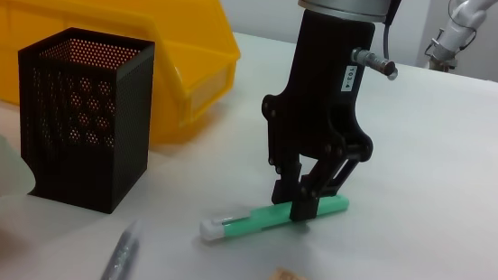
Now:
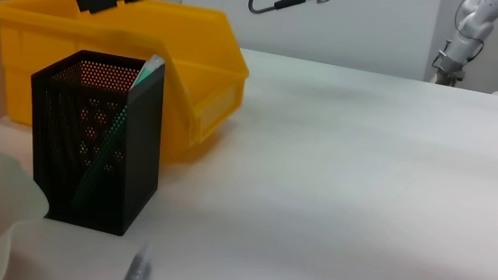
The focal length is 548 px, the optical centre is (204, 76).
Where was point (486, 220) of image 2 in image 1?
[474, 203]
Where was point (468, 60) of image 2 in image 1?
[461, 48]
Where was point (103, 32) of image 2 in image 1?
[93, 10]
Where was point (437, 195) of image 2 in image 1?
[425, 177]
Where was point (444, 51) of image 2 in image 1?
[437, 39]
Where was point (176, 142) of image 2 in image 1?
[166, 122]
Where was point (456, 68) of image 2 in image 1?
[448, 56]
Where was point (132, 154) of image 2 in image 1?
[120, 132]
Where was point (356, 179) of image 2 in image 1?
hidden
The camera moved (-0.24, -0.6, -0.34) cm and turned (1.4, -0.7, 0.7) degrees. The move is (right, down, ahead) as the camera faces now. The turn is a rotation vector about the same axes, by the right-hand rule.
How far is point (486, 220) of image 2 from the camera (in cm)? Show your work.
In image 1: (474, 203)
Lens distortion: small
With the camera's turn undone = (474, 203) rotated by (-1.4, 0.7, -0.7) degrees = (486, 215)
Shift in y = 215 - 220 = -5 px, too small to triangulate
Depth ≈ 45.5 cm
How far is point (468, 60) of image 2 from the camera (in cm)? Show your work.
In image 1: (461, 48)
Lens distortion: small
With the camera's turn undone = (461, 48) rotated by (-1.4, 0.7, -0.7) degrees = (469, 58)
Shift in y = 58 - 60 = -2 px, too small to triangulate
Depth ≈ 196.4 cm
